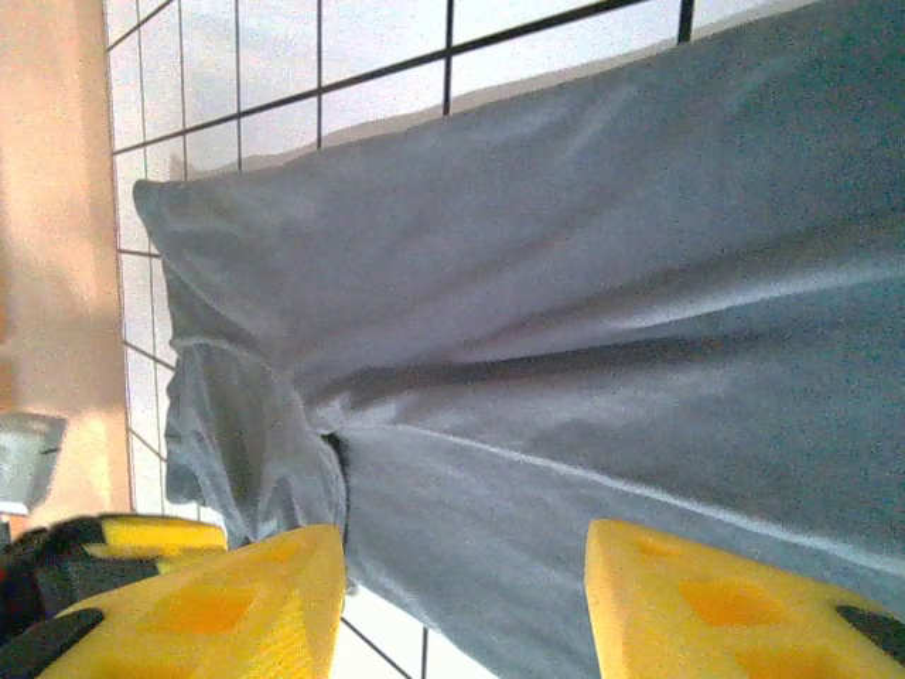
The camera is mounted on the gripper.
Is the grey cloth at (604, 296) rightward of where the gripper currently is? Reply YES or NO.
YES.
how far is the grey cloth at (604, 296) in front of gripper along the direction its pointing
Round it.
Approximately 4 in.
